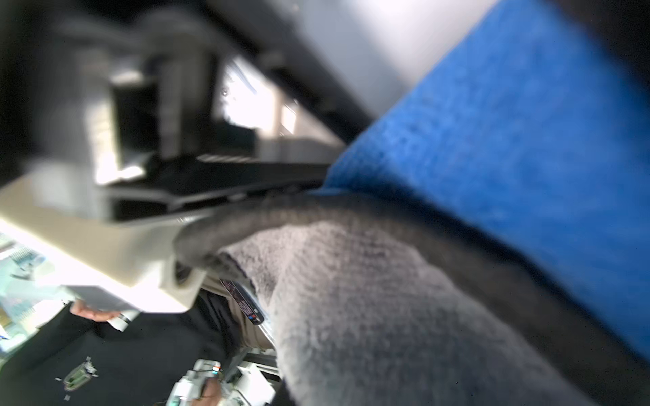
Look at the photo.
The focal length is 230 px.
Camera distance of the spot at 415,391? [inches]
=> 2.1
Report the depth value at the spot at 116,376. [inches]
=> 25.1
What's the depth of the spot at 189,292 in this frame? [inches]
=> 3.9
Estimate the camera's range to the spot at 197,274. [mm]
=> 103
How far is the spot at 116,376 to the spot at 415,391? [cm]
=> 95.0
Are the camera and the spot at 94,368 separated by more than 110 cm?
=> no
